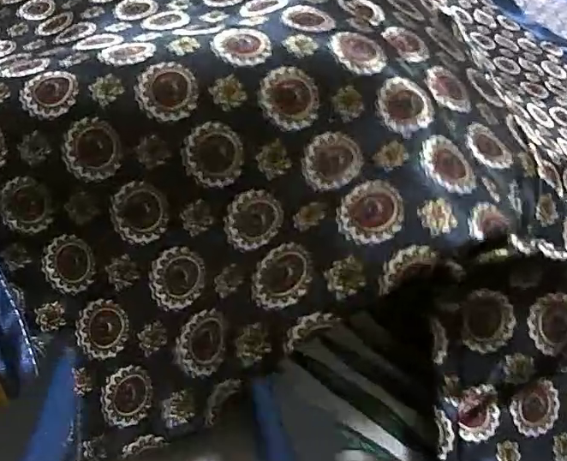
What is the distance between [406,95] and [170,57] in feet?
0.193

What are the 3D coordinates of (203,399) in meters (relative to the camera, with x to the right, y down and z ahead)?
(-0.017, 0.039, 0.117)

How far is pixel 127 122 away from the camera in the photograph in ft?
0.396

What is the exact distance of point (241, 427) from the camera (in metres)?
0.124

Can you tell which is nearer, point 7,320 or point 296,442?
point 296,442

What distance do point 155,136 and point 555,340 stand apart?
4.35 inches

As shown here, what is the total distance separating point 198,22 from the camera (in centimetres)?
13.7

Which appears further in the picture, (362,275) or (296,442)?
(362,275)

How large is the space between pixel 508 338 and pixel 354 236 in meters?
0.047

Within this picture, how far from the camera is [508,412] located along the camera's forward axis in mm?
117

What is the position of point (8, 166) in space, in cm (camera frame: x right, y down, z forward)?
(-6.8, -1.6, 11.9)

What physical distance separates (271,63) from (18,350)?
0.310ft

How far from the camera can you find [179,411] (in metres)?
0.117

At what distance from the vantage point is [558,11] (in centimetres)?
35.6

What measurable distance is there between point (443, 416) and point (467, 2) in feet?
0.878

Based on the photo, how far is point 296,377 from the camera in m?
0.134

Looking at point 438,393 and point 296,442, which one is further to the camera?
point 438,393

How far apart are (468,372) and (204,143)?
0.277 feet

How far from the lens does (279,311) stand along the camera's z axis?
0.118 m

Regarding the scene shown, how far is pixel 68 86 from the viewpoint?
119 millimetres

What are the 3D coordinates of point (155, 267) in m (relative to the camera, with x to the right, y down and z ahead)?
(-0.031, 0.009, 0.125)
